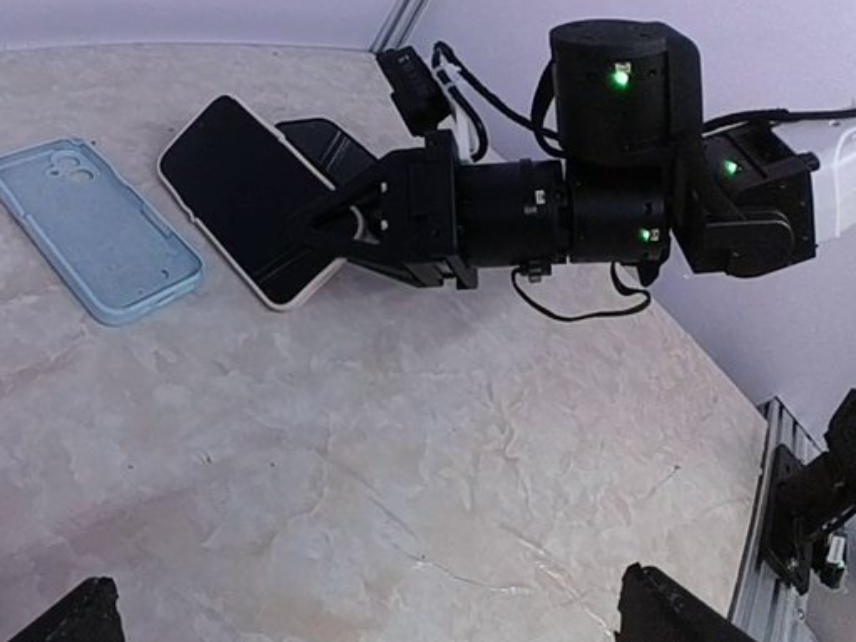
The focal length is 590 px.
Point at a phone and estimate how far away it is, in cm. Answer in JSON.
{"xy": [233, 169], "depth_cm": 36.3}
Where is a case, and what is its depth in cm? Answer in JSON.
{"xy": [99, 234], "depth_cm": 32.0}
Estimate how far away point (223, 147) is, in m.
0.37
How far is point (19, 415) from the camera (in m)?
0.23
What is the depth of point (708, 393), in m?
0.54
